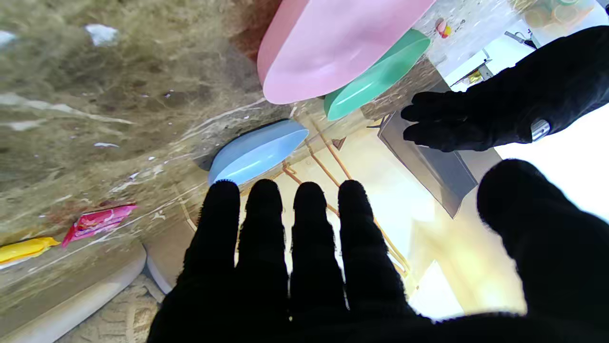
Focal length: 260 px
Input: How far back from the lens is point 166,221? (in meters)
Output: 0.443 m
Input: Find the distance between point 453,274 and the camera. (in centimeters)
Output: 72.2 cm
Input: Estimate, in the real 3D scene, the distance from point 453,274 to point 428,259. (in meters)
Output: 0.084 m
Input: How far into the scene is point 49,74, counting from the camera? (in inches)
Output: 3.9 in
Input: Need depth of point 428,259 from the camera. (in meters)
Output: 0.719 m
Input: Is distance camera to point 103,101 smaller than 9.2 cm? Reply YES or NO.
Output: NO
